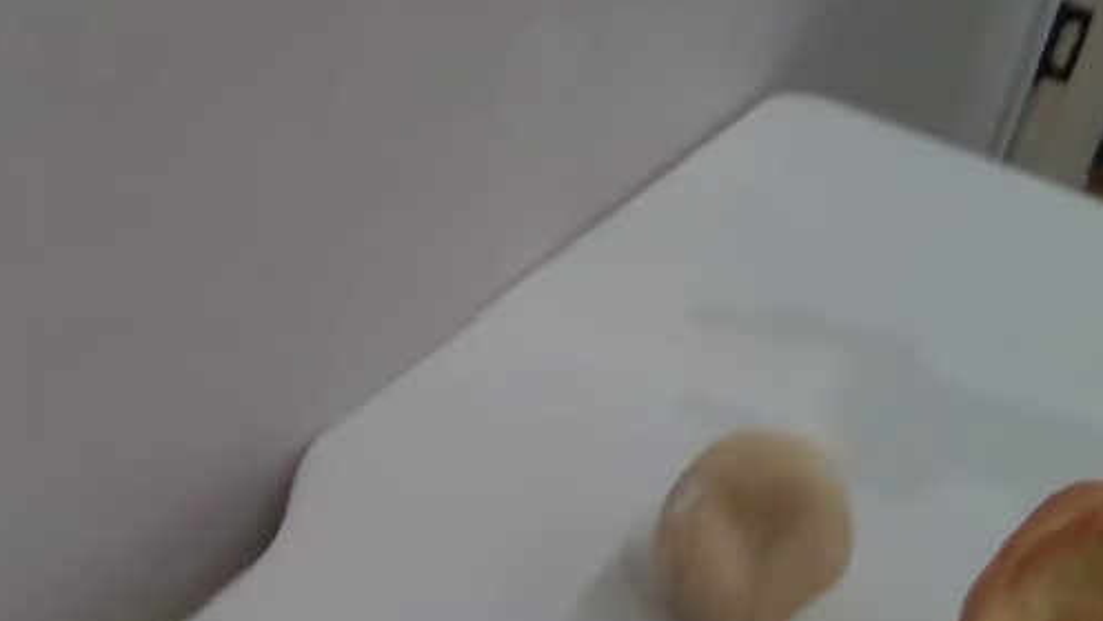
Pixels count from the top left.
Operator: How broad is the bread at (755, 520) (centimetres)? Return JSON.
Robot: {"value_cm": 6.3}
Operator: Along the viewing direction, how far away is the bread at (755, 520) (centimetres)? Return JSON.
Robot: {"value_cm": 40.3}
